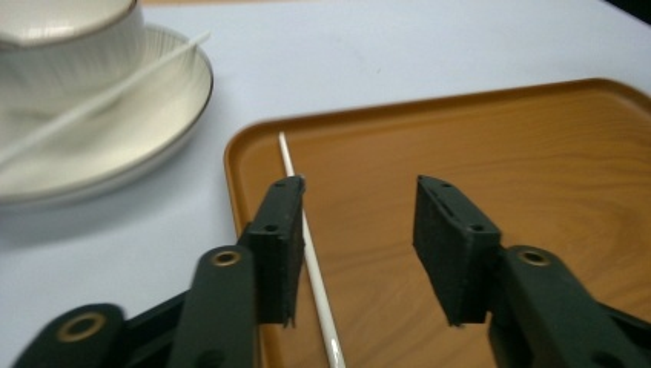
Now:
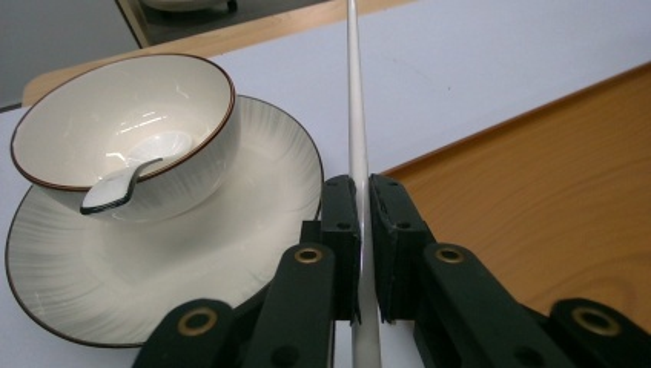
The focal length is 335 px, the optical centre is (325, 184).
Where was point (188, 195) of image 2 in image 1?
[61, 80]
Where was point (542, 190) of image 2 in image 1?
[425, 160]
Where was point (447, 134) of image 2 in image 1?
[359, 102]
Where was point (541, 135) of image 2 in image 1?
[446, 118]
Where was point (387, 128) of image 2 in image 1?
[305, 87]
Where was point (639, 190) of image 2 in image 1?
[515, 177]
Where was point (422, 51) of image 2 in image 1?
[369, 34]
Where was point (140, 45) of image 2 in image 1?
hidden
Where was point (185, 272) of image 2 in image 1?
[54, 161]
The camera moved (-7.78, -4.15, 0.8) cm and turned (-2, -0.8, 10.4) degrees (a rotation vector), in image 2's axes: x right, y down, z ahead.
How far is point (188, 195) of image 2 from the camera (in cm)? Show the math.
Match in image 1: (61, 80)
Lens distortion: small
Without the rotation = (61, 80) rotated by (2, 0.8, -10.4) degrees = (51, 117)
Disparity in x = 51 − 188 = -137 px
Pixels from centre = 51 − 325 = -274 px
Depth = (focal length × move right − pixels from centre × move ahead) / disparity = (335 × (-7.78) − (-274) × 0.8) / (-137) = (-2606.3 − (-219.2)) / (-137) = -2387.1 / (-137) = 17.4 cm
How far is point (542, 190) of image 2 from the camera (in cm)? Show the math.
Match in image 1: (425, 160)
Lens distortion: small
Without the rotation = (425, 160) rotated by (2, 0.8, -10.4) degrees = (423, 130)
Disparity in x = 423 − 542 = -119 px
Pixels from centre = 423 − 325 = 98 px
Depth = (focal length × move right − pixels from centre × move ahead) / disparity = (335 × (-7.78) − 98 × 0.8) / (-119) = (-2606.3 − 78.4) / (-119) = -2684.7 / (-119) = 22.6 cm
